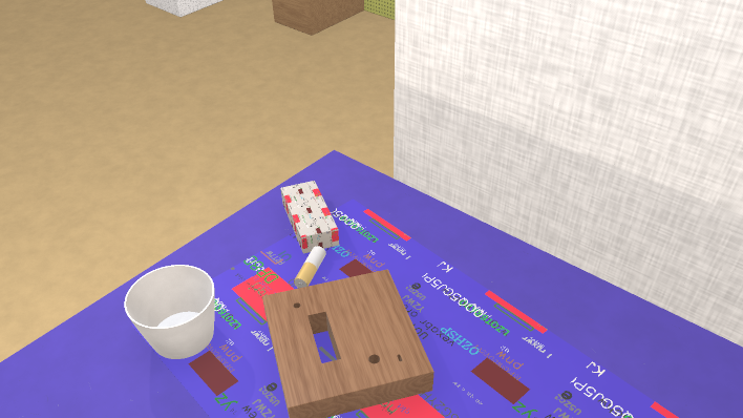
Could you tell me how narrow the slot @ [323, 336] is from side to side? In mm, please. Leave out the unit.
24
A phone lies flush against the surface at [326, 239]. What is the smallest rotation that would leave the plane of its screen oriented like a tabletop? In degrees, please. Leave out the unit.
90
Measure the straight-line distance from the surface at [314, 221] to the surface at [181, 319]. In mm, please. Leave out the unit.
238
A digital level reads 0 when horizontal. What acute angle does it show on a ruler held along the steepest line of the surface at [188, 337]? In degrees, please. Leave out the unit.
79
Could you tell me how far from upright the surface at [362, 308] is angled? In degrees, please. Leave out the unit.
90
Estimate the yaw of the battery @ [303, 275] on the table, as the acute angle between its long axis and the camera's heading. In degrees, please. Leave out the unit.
19
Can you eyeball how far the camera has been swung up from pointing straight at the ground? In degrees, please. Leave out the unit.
51
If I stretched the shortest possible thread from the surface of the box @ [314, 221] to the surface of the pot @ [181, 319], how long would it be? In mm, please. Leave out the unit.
162
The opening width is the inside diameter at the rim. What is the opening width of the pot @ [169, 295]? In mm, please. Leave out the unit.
104
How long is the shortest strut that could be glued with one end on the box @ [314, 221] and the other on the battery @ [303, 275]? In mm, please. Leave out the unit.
8
